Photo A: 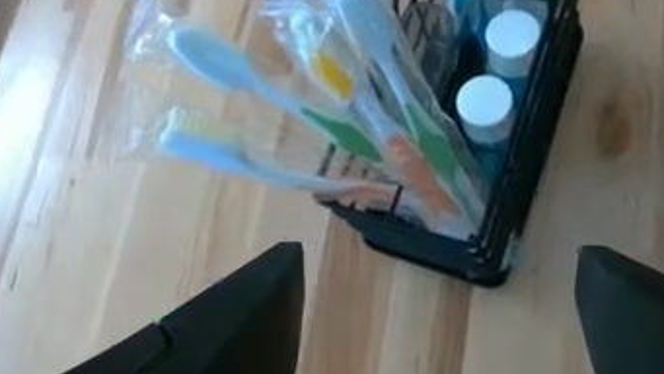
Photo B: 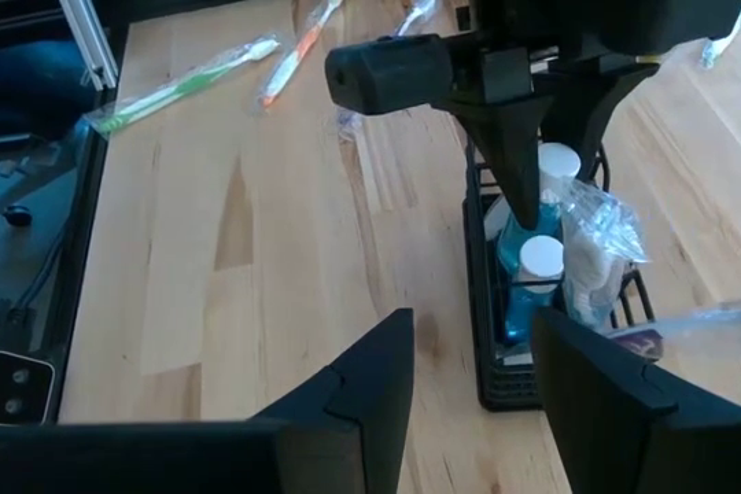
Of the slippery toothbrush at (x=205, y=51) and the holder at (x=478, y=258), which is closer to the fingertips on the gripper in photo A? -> slippery toothbrush
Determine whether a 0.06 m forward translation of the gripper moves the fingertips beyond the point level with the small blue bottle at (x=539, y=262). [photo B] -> no
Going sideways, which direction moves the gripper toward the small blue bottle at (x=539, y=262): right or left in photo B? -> right
